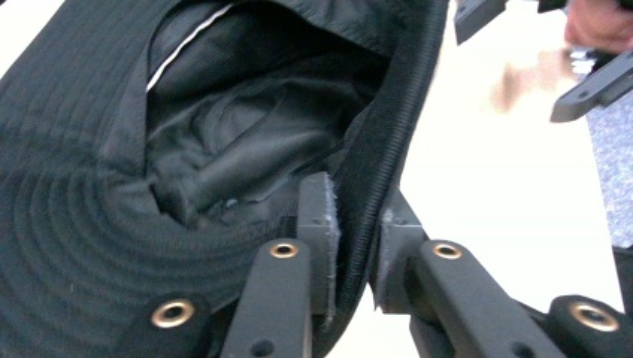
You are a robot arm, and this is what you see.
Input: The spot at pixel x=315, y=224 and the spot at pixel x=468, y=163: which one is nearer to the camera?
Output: The spot at pixel x=315, y=224
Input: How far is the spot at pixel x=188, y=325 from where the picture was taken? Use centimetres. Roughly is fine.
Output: 5 centimeters
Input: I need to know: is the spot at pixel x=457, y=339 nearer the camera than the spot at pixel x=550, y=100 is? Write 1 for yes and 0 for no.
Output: 1
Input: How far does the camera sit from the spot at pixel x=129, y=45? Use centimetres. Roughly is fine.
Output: 23 centimeters
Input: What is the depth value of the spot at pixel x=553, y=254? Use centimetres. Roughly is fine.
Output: 20 centimeters
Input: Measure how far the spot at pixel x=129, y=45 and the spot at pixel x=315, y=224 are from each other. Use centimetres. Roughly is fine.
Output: 22 centimeters
